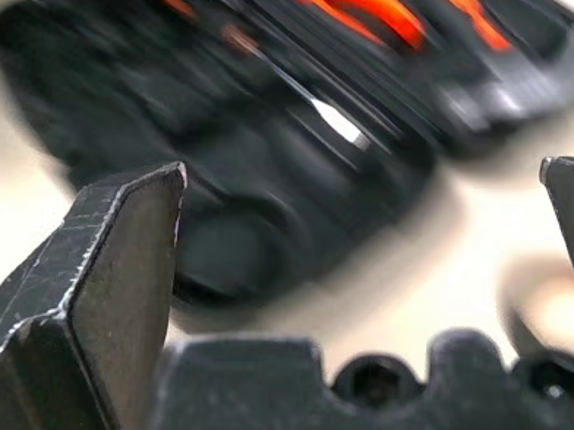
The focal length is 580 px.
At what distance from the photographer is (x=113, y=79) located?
0.301m

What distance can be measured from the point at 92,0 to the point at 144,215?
0.955ft

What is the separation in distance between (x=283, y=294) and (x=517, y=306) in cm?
9.7

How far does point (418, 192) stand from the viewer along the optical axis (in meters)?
0.257

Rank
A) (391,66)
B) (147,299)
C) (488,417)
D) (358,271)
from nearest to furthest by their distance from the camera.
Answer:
(488,417), (147,299), (358,271), (391,66)

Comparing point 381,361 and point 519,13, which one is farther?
point 519,13

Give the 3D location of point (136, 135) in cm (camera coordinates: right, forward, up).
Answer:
(-7.1, 27.7, 3.8)

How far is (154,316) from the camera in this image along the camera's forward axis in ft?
0.278

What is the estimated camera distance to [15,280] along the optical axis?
0.212 feet

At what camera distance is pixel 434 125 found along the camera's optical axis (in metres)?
0.276

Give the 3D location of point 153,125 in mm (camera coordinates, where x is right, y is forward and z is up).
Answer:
(-64, 280, 44)

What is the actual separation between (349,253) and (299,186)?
1.59 inches

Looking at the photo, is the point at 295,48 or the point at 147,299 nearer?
the point at 147,299

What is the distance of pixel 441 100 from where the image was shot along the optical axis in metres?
0.284

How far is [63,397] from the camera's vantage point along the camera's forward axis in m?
0.064

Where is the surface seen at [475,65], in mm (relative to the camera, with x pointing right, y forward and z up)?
(102, 302, 81)

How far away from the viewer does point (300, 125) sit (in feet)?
0.909

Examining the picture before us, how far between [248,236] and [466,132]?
11.7cm

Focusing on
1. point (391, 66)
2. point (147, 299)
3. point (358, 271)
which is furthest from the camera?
point (391, 66)

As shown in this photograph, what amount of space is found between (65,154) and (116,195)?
0.703 ft

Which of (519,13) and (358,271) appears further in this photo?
(519,13)

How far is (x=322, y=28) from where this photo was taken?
315 millimetres

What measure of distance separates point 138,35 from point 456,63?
0.175 metres
